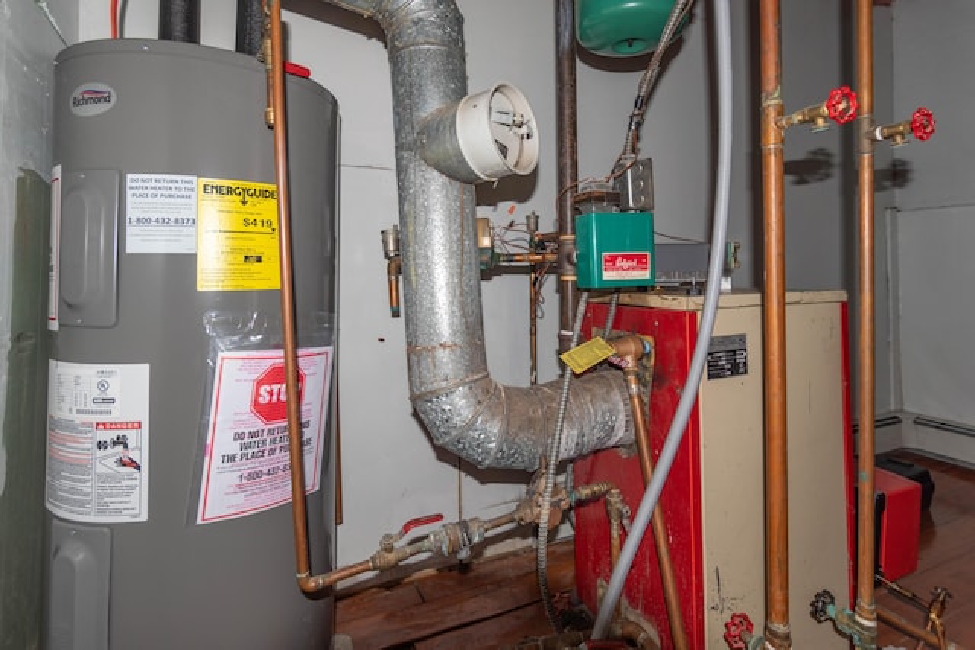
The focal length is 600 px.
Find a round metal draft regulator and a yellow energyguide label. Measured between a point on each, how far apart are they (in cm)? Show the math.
Round metal draft regulator: at (482, 136), depth ≈ 101.8 cm
Yellow energyguide label: at (236, 235), depth ≈ 98.6 cm
Gap in the image plane ≈ 43.7 cm
Depth gap = 101.8 - 98.6 = 3.2 cm
Distance = √(gap in the image plane² + depth gap²) = √(43.7² + 3.2²) = 43.8 cm
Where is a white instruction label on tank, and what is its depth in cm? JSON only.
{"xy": [261, 431], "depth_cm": 101.8}
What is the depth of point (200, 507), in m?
0.975
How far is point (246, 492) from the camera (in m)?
1.010
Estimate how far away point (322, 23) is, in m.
1.504
